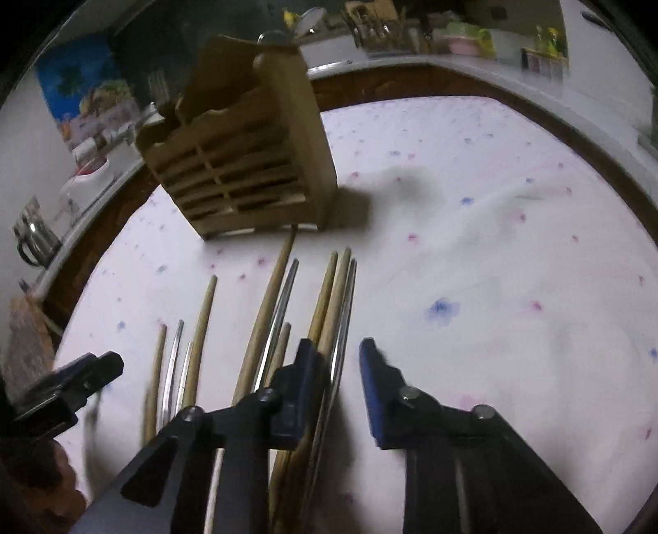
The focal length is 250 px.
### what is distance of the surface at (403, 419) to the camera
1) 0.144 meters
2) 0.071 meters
2

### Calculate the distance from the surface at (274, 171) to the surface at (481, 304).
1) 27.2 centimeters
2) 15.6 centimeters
2

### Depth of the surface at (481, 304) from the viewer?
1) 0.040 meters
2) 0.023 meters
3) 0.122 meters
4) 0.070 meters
3

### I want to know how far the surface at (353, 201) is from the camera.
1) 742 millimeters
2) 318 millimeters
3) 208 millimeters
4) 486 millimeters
3

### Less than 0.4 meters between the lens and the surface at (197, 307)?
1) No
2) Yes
2

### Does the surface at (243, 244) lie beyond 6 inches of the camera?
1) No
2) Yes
2

